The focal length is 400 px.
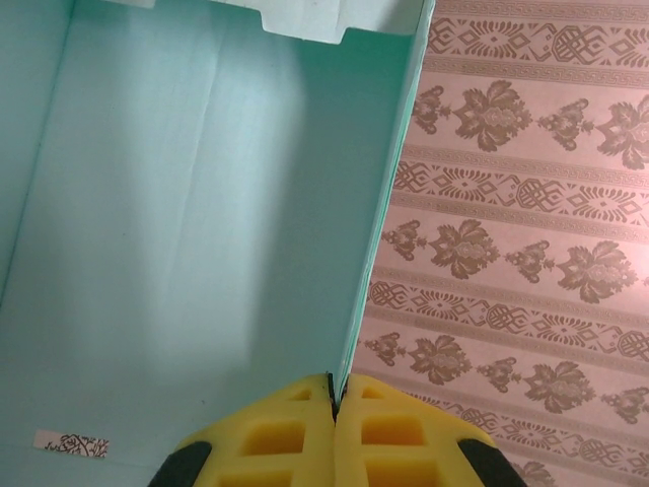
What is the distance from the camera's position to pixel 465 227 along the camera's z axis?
0.431 meters

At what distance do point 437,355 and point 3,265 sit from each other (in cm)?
44.9

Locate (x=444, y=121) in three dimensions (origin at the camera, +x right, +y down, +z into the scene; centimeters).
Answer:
(12.2, -12.6, 40.9)

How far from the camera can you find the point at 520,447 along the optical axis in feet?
1.578

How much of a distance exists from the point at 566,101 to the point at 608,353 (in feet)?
0.891

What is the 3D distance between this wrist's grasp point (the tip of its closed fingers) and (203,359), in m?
0.046

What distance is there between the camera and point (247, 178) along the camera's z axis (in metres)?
0.118

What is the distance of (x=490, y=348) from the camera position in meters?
0.459

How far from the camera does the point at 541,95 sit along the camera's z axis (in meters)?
0.382

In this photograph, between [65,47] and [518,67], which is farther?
[518,67]

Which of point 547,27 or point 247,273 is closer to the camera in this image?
point 247,273

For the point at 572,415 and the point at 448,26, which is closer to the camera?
the point at 448,26

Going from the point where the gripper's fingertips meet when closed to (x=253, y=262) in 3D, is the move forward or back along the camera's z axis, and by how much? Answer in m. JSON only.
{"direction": "forward", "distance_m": 0.026}

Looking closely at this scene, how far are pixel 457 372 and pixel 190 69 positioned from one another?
18.20 inches

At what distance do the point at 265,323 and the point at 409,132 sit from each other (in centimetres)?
35.0

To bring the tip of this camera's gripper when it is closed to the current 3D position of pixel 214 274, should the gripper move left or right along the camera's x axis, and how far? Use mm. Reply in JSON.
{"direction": "left", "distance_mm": 35}

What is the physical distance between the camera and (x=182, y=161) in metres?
0.117

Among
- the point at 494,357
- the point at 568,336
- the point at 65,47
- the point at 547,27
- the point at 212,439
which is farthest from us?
the point at 494,357

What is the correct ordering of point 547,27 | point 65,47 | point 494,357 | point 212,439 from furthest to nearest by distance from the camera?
point 494,357
point 547,27
point 65,47
point 212,439

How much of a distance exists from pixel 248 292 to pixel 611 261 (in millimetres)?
424

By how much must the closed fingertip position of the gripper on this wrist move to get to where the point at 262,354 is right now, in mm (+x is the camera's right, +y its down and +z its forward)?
(-21, -3, 24)

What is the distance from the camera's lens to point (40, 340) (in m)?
0.117

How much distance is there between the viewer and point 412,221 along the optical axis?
1.459 ft

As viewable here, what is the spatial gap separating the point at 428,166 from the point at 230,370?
35.7 centimetres

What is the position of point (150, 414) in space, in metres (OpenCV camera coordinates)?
(-0.052, 0.051, 0.116)

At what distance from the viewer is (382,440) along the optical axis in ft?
0.236

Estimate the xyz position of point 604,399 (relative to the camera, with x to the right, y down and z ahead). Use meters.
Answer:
(0.312, 0.175, 0.440)
